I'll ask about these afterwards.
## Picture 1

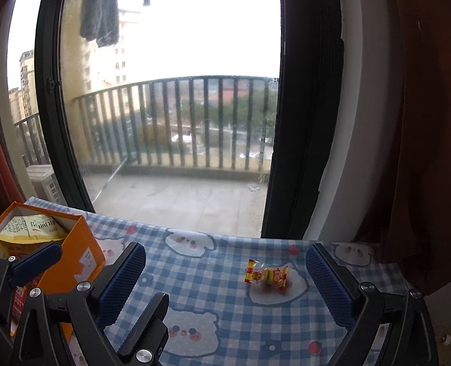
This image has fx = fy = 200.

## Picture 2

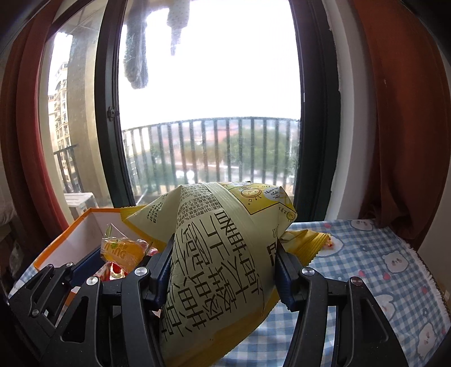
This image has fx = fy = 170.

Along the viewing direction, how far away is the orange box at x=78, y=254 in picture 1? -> 22.6 cm
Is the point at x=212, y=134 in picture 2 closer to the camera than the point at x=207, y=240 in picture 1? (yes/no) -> no
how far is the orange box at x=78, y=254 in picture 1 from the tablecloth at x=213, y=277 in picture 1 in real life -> 22.4 cm
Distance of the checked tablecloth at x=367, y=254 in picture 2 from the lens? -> 30.9 cm
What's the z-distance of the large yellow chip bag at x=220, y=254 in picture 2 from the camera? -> 7.9 cm
